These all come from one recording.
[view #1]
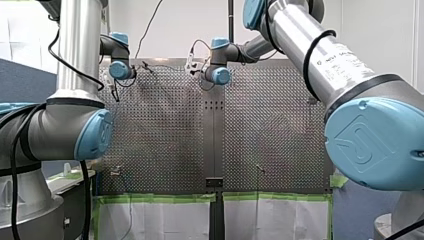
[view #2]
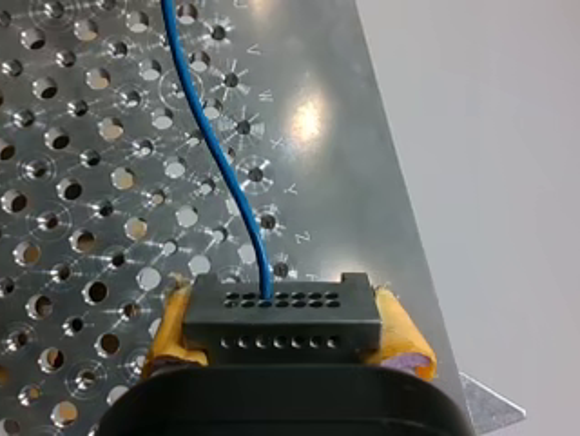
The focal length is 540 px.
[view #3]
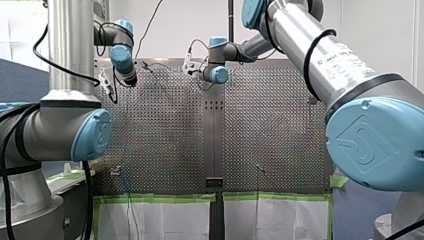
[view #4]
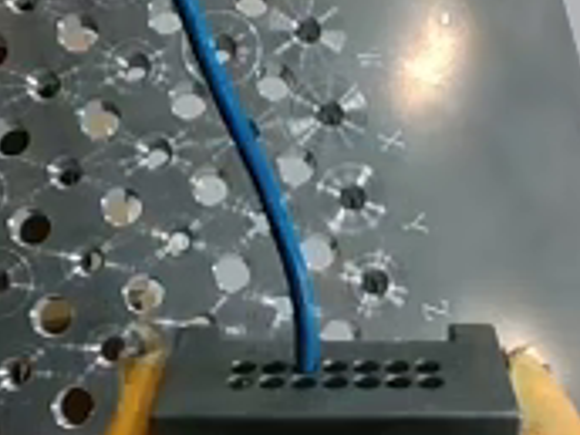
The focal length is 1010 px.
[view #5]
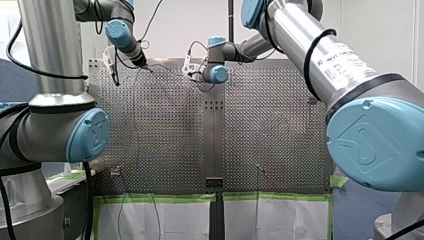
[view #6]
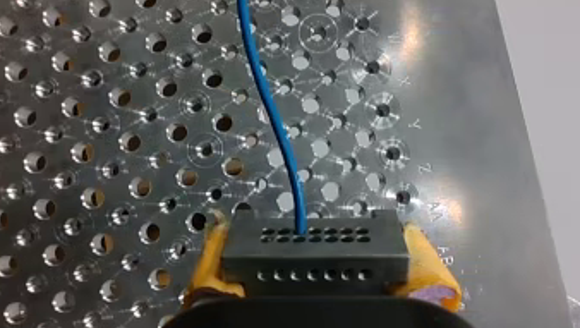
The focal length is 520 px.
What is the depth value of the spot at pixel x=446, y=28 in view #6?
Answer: 0.232 m
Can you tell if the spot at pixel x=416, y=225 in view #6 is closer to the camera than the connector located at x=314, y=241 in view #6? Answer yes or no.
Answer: no
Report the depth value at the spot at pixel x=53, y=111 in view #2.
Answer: 0.208 m
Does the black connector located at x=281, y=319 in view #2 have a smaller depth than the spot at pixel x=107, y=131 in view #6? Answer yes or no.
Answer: yes
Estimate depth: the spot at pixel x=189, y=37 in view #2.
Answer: 0.222 m
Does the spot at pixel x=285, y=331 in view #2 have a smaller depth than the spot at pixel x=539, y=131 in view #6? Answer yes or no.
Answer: yes
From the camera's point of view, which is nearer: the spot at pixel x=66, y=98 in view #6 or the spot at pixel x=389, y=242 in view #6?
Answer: the spot at pixel x=389, y=242 in view #6
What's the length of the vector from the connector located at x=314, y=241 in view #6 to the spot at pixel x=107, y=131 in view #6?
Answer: 0.146 m
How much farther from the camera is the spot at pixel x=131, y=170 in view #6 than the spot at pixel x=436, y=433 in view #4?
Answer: 0.115 m
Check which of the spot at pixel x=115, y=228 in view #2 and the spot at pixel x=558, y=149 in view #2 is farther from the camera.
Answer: the spot at pixel x=558, y=149 in view #2
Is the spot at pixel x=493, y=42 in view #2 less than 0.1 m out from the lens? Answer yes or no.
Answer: no
